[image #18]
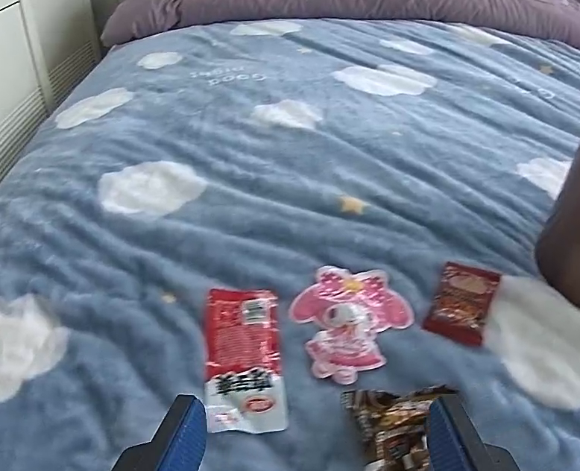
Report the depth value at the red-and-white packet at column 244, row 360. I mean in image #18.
Roughly 36.8 cm from the viewpoint.
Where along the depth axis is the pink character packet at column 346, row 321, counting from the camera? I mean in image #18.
Roughly 38.4 cm.
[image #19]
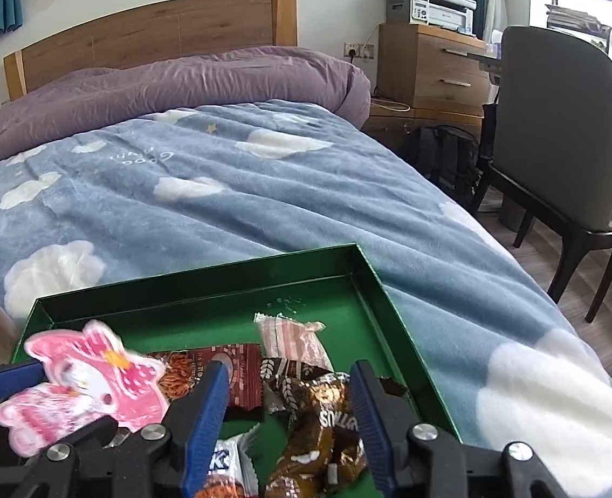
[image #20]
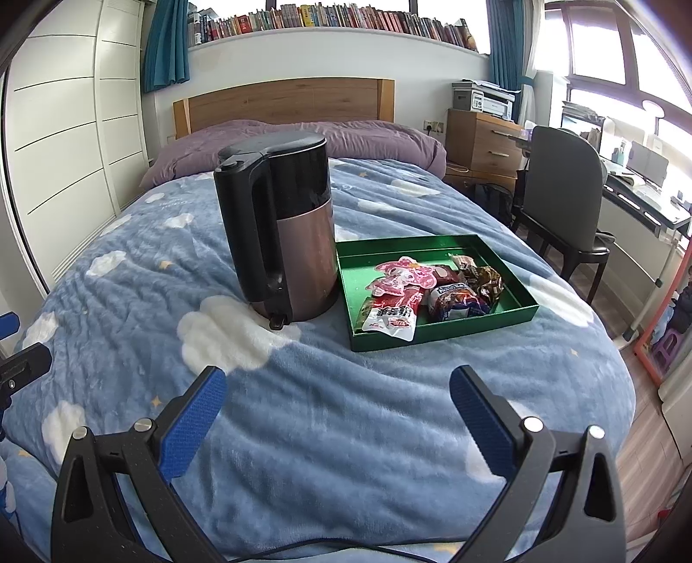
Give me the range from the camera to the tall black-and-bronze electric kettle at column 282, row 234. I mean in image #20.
Looks like 28.6 cm.
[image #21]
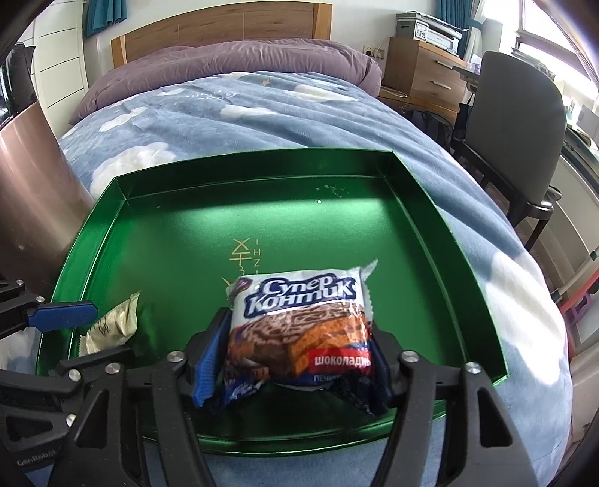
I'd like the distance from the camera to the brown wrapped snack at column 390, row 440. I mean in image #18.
It's roughly 29.1 cm from the lens.
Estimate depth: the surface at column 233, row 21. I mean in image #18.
Close to 116.4 cm.
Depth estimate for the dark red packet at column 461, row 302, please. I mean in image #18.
The camera is 39.3 cm from the dark red packet at column 461, row 302.
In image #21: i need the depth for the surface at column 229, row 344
Depth: 8.9 cm.
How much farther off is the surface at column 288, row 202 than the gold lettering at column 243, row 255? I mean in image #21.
Just about 3.6 cm.
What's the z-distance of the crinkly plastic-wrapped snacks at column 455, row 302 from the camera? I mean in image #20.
The camera is 32.6 cm from the crinkly plastic-wrapped snacks at column 455, row 302.
